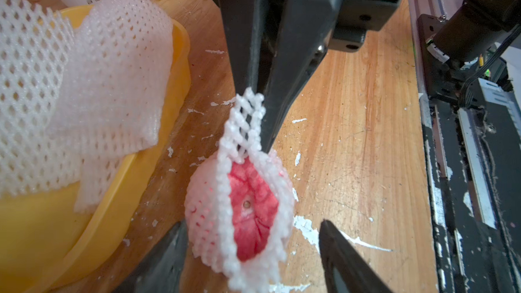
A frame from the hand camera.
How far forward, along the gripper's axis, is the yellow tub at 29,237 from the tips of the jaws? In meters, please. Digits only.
0.051
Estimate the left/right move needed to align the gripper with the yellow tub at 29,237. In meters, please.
left: 0.202
